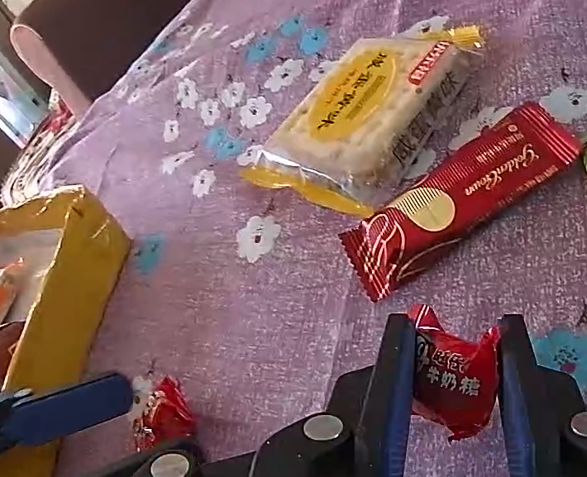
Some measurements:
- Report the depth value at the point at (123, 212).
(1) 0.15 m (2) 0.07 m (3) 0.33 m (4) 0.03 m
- (3)
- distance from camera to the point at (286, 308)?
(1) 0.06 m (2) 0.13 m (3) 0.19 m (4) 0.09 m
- (3)
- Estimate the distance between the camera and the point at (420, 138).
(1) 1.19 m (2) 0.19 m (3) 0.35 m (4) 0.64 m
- (2)
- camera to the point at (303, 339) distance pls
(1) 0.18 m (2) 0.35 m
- (1)
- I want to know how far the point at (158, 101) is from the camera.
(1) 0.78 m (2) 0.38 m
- (2)
